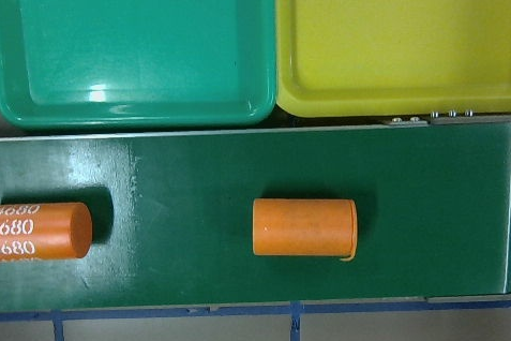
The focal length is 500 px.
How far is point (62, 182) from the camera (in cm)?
41.9
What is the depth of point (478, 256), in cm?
43.1
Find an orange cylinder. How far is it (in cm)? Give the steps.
Position in the image: (32, 231)
Edge pixels: (29, 203), (31, 258)
Apparent size = √((31 - 29)² + (258 - 203)²) = 55 px
True size ≈ 4.4 cm
Depth = focal length · true size / apparent size = 500 · 4.4 / 55 = 40.0 cm
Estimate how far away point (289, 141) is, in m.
0.412
